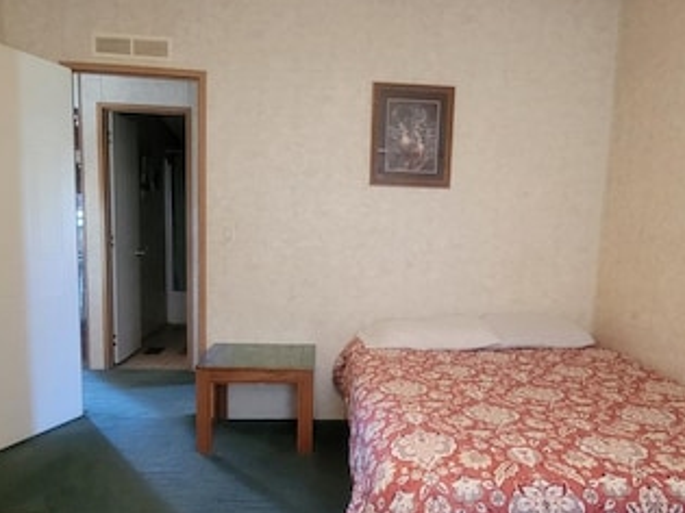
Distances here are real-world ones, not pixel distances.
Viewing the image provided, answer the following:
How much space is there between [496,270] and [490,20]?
4.69 ft

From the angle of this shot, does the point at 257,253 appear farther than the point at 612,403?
Yes

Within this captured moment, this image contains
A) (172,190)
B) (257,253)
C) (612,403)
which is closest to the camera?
(612,403)

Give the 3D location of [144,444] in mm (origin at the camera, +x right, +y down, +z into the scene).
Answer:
(-1058, 1019, 3325)

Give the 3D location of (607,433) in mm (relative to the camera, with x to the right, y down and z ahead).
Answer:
(945, 630, 2109)

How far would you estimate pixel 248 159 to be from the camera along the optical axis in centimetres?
361

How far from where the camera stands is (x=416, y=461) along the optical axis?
186cm

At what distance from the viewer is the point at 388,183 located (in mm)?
3642

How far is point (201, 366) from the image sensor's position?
3209mm

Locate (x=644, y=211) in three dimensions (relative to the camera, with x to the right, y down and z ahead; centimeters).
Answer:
(164, -24, 329)

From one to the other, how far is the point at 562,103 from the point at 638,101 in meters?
0.42

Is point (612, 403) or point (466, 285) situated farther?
point (466, 285)

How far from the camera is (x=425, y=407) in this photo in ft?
7.69

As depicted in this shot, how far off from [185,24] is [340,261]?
1548mm

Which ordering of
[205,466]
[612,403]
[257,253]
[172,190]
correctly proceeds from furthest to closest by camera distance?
[172,190] > [257,253] > [205,466] > [612,403]

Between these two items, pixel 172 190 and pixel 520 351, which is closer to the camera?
pixel 520 351

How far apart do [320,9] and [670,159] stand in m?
2.03

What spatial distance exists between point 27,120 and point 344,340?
204 centimetres

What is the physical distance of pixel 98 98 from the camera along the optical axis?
187 inches

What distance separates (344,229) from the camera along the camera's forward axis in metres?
3.65

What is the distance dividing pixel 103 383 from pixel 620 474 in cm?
369

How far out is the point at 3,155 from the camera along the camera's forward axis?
10.4ft

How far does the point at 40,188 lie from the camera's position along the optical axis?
3380 millimetres
